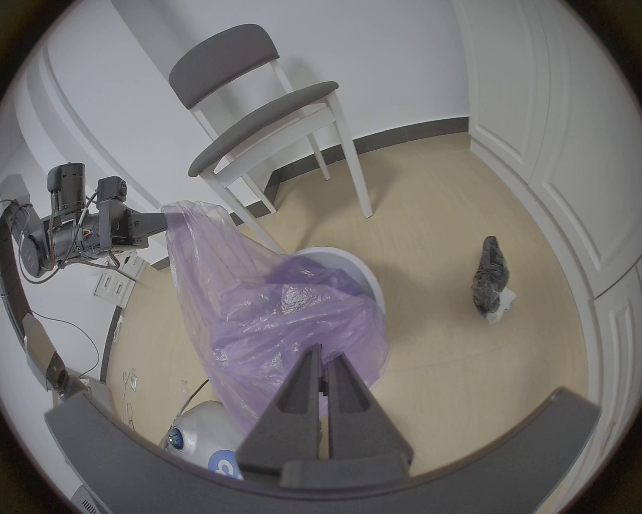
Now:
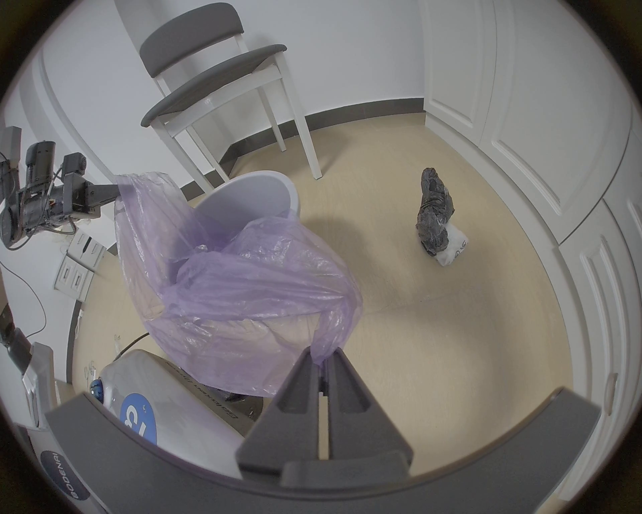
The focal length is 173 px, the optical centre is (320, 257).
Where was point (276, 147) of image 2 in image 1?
[319, 174]
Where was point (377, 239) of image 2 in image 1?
[431, 292]
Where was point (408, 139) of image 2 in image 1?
[455, 168]
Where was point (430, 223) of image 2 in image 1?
[486, 291]
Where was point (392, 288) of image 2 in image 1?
[443, 343]
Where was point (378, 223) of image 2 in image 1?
[432, 274]
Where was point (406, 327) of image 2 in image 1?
[452, 379]
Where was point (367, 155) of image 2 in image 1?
[416, 190]
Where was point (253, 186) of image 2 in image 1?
[324, 259]
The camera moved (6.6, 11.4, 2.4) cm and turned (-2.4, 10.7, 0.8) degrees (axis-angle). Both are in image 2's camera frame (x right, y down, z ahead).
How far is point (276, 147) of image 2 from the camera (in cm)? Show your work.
Same point in image 1: (319, 174)
Lens distortion: too large to triangulate
Estimated depth ≈ 84.4 cm
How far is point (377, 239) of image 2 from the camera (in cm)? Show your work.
Same point in image 1: (431, 292)
Lens distortion: too large to triangulate
Estimated depth ≈ 41.7 cm
